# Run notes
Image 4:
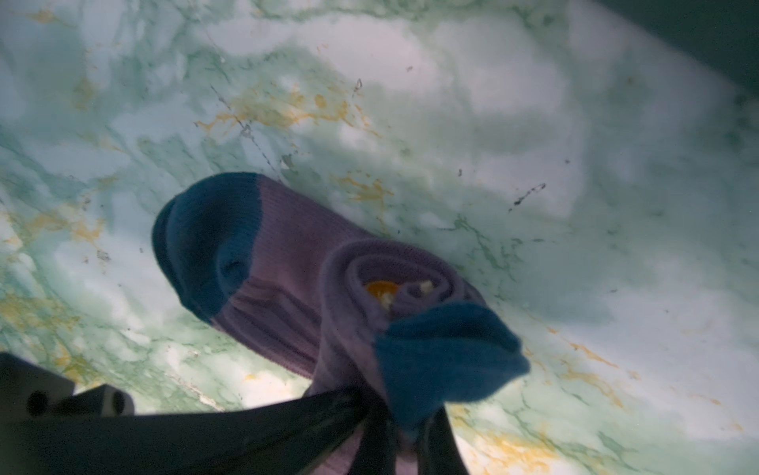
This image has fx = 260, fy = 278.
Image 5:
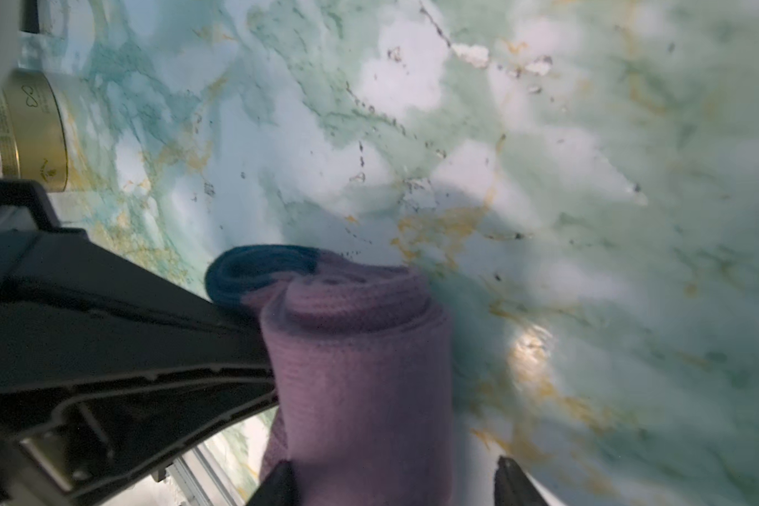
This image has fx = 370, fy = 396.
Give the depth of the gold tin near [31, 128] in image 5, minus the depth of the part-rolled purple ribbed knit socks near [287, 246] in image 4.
18.0 cm

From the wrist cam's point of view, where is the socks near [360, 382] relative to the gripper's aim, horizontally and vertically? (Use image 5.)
Left 0.5 cm, then up 3.3 cm

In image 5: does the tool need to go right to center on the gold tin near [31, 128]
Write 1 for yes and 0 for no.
0

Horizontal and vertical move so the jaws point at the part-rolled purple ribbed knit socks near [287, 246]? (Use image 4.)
Left 4.6 cm, then up 3.1 cm

